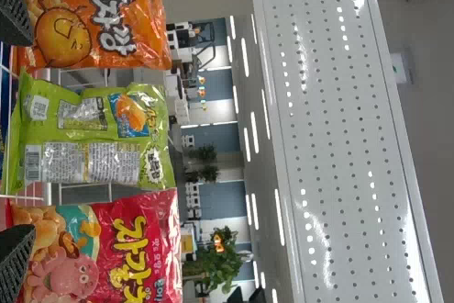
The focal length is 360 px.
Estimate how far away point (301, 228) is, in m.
0.47
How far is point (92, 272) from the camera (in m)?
0.43
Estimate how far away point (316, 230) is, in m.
0.47
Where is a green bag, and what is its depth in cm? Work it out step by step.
Location: (98, 135)
Opposite edges: (9, 133), (167, 128)
Span in pixels = √((167 − 9)² + (133 − 128)²) = 158 px
Real span ≈ 20.9 cm
Distance = focal length × real span ÷ span in pixels = 360 × 20.9 ÷ 158 = 47.6 cm
